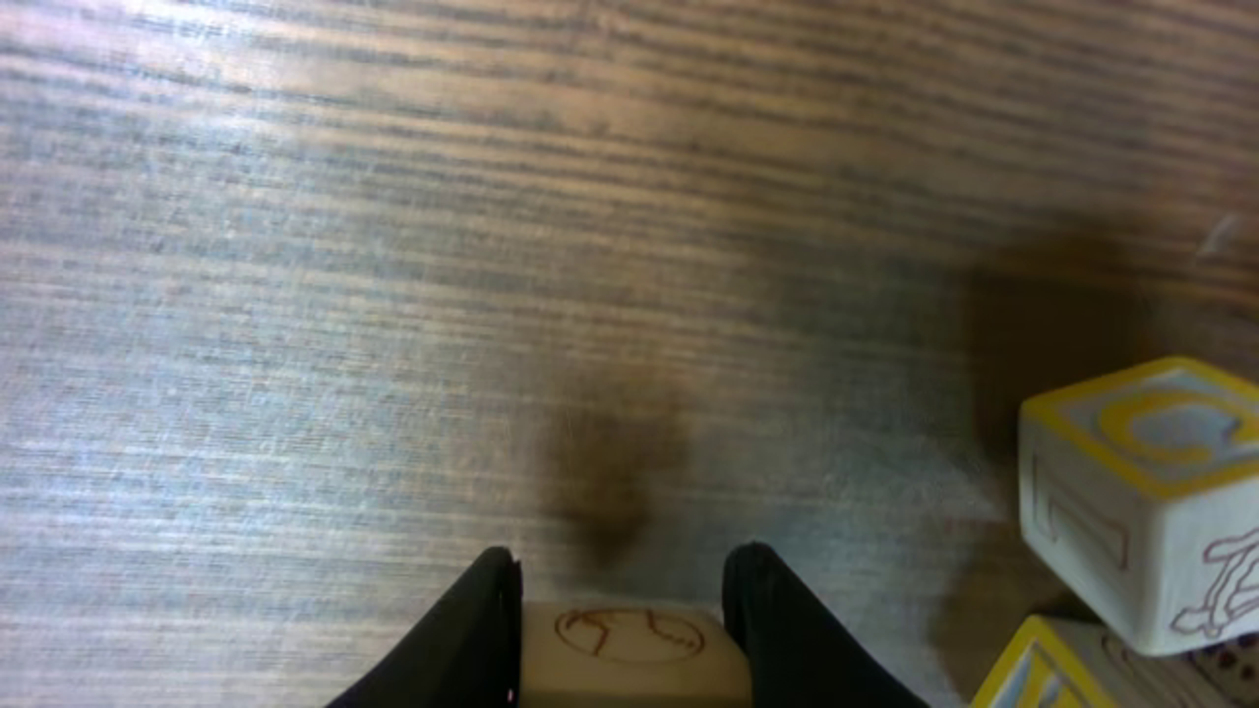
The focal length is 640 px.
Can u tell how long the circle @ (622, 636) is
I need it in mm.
19 millimeters
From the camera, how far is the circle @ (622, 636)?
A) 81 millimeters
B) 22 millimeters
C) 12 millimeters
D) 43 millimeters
A)
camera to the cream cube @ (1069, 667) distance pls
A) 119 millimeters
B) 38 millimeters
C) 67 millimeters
A)
